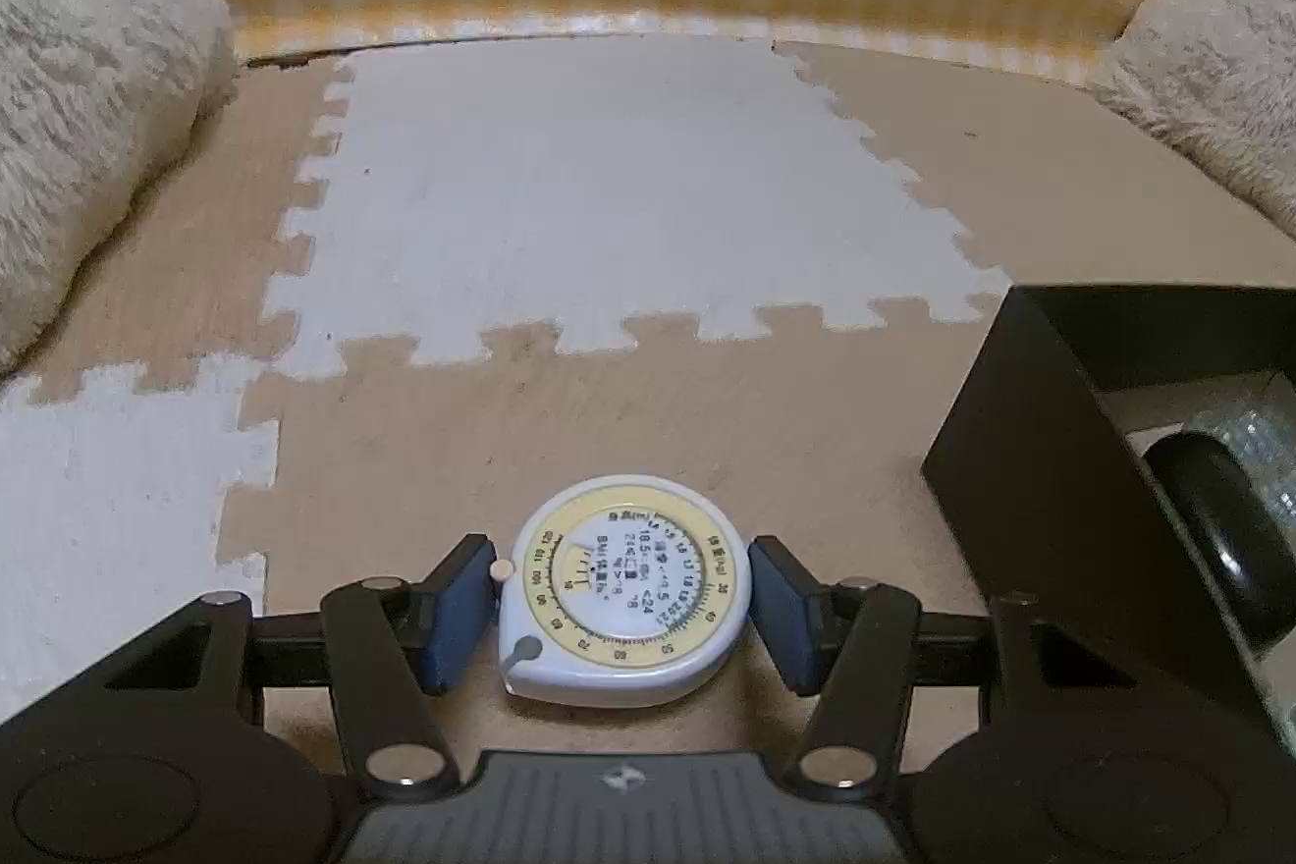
- the tape measure at <625, 592> width, estimated: 50 millimetres
- camera range to the tape measure at <625, 592>: 143 millimetres
